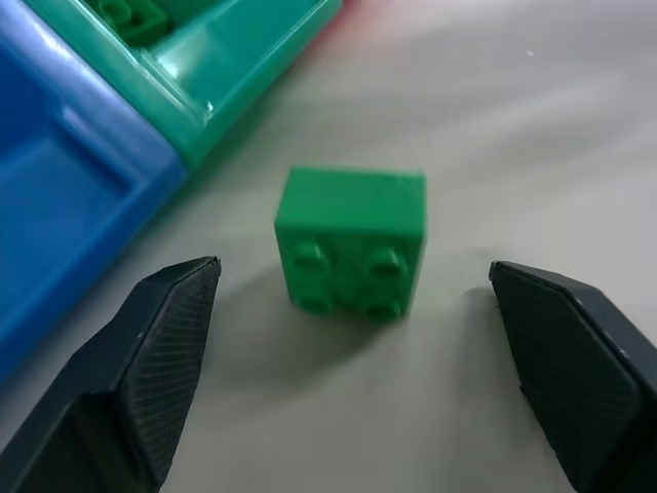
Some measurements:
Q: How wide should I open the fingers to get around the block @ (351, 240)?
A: 1.3 in
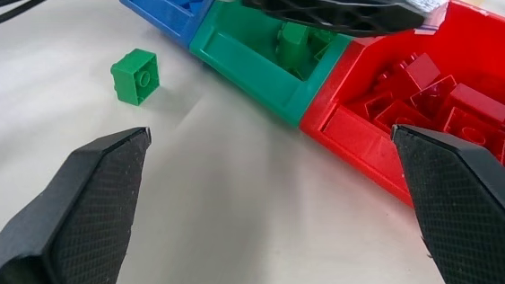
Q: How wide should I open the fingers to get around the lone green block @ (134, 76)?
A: 1.5 in
